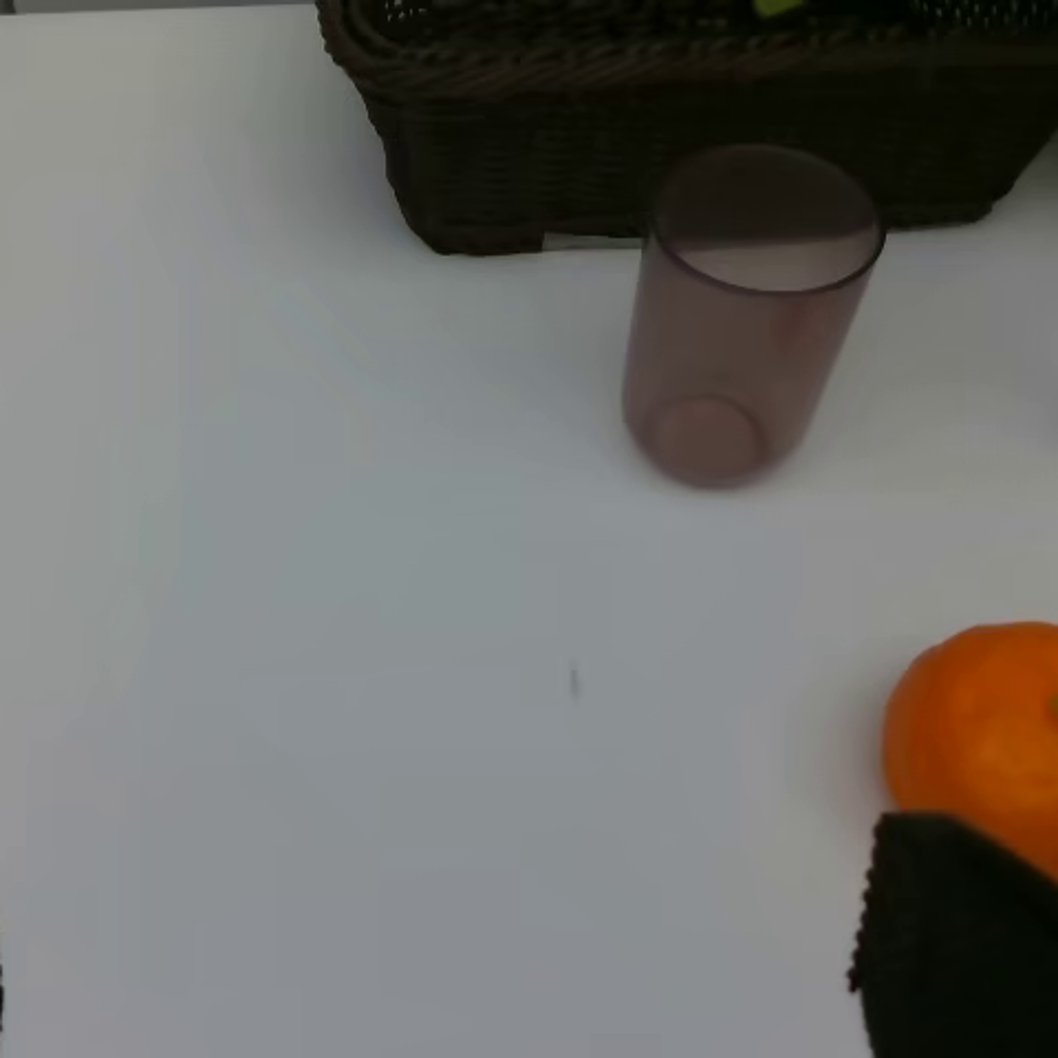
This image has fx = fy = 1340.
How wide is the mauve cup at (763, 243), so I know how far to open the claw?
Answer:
Around 66 mm.
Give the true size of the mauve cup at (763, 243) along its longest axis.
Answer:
Around 114 mm.
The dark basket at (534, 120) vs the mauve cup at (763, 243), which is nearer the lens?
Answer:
The mauve cup.
